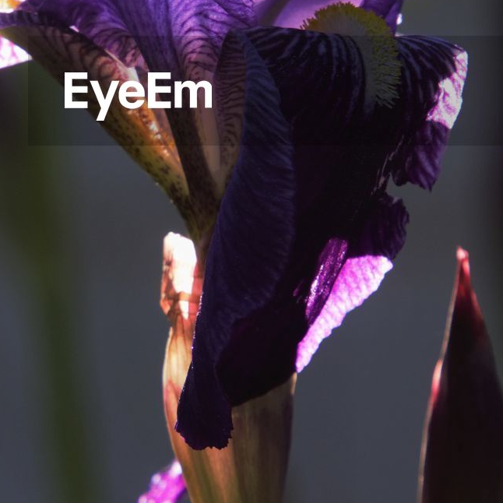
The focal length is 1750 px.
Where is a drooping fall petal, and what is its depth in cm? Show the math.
Position in the image: (309, 199)
Edge pixels: (198, 447), (384, 22)
Size in pixels = sqrt((384 - 198)**2 + (447 - 22)**2) = 464 px
Actual size ~ 5.9 cm
Distance = focal length * actual size / size in pixels = 1750 * 5.9 / 464 = 22.3 cm
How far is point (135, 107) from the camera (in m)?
0.251
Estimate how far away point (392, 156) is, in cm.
23.3
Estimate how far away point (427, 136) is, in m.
0.240
